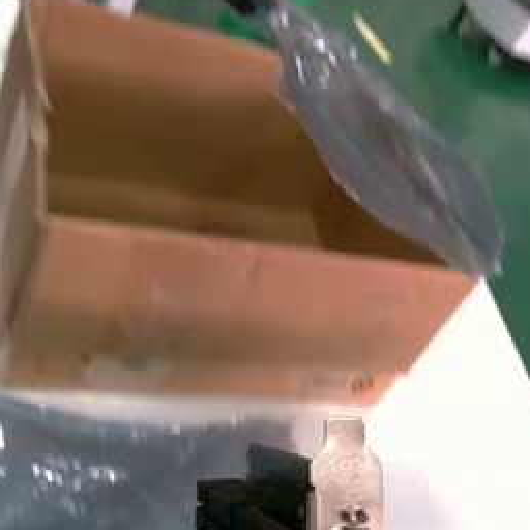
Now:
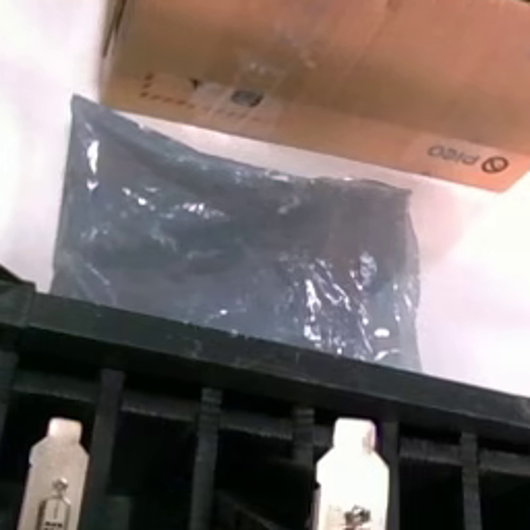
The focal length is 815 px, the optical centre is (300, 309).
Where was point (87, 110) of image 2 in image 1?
out of view
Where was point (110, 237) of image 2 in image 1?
[24, 517]
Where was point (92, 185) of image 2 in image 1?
[1, 470]
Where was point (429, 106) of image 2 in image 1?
[296, 347]
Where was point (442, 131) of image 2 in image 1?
[311, 365]
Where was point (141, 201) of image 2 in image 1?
[49, 478]
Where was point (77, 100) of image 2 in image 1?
out of view
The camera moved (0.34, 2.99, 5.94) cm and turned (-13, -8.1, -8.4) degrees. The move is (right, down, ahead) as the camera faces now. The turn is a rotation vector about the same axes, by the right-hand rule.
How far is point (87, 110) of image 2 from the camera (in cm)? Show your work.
In image 1: out of view, so can't triangulate
Depth ~ 46.6 cm
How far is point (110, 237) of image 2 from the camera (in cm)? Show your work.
In image 1: (24, 517)
Lens distortion: small
Corrected for the turn = (24, 517) rotated by (13, 8.1, 8.4) degrees = (140, 293)
Parallax in y = 293 - 237 = 56 px
Pixels from centre = 293 - 309 = -16 px
Depth = (focal length * move down - pixels from centre * move ahead) / parallax = (815 * 2.99 - (-16) * 5.94) / 56 = (2436.85 - (-95.04)) / 56 = 2531.89 / 56 = 45.2 cm
